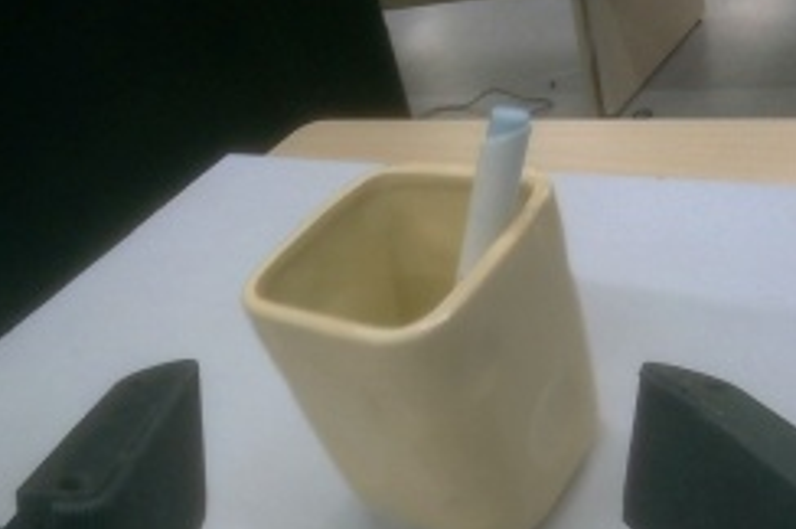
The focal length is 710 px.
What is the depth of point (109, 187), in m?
1.231
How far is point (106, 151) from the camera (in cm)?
122.2
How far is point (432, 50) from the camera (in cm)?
256.2
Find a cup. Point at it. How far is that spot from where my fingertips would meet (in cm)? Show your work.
Where the fingertips would meet: pixel (406, 400), depth ≈ 11.2 cm
Cup: pixel (435, 367), depth ≈ 18.9 cm
Forward = object depth − fingertip depth = 18.9 − 11.2 = 7.7 cm
Right of the fingertips ≈ 1.4 cm
Down from the fingertips ≈ -0.4 cm
Distance = √(forward² + right² + down²) = √(7.7² + 1.4² + (-0.4)²) = 7.8 cm
